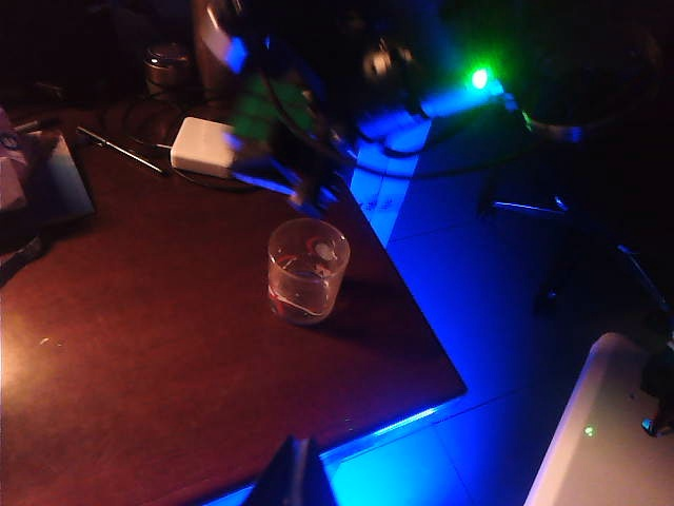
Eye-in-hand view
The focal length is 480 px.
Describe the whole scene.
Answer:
A reddish-brown tabletop fills the left side, with a clear glass near its corner and a pen, cables and a white box-shaped object further back. Beyond the table, the tiled floor is lit blue, and a bright green light shines near the top. A pale surface shows at the lower right, and the dark tip of what looks like the gripper is at the bottom edge.
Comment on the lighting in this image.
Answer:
The scene is dim, with strong blue light on the floor and a bright green glow near the top.
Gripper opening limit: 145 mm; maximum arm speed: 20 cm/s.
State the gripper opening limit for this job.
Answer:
145 mm
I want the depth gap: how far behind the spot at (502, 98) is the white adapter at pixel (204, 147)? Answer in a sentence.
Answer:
The white adapter at pixel (204, 147) is 0.364 meters farther back.
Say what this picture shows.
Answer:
A clear glass holding some liquid stands near the corner of a reddish-brown table in a dark room, with a white box-shaped object, a pen and cables behind it.
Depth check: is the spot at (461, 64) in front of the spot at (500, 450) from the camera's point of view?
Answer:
Yep
